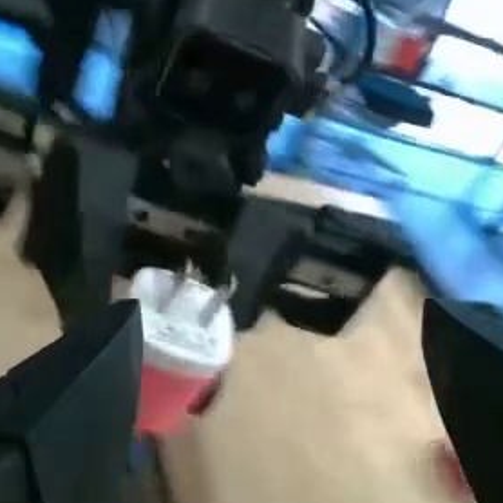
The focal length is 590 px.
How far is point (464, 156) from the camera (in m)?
3.956
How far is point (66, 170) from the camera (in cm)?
19.0
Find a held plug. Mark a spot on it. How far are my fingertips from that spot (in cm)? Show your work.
Where the fingertips would meet: pixel (296, 318), depth ≈ 10.9 cm
Held plug: pixel (176, 344), depth ≈ 14.4 cm
Ahead = object depth - fingertip depth = 14.4 - 10.9 = 3.5 cm
Right of the fingertips ≈ -2.6 cm
Down from the fingertips ≈ 1.2 cm
Distance = sqrt(ahead^2 + right^2 + down^2) = sqrt(3.5^2 + (-2.6)^2 + 1.2^2) = 4.5 cm
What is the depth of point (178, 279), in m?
0.160
